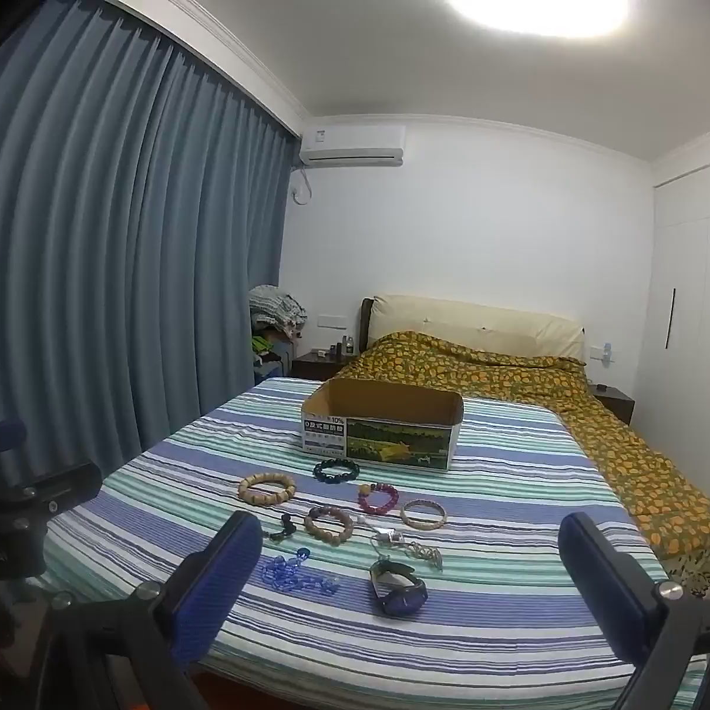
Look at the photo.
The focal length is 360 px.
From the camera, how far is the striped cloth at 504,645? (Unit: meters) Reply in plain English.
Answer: The striped cloth at 504,645 appears at a camera distance of 0.286 m.
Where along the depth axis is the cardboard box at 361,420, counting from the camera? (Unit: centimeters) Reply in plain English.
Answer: Looking through the camera, the cardboard box at 361,420 is about 61.8 cm away.
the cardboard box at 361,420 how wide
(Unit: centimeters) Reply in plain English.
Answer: The true width of the cardboard box at 361,420 is 27.8 cm.
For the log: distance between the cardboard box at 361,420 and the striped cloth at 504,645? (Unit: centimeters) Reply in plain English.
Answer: The actual distance between the cardboard box at 361,420 and the striped cloth at 504,645 is close to 42.9 cm.
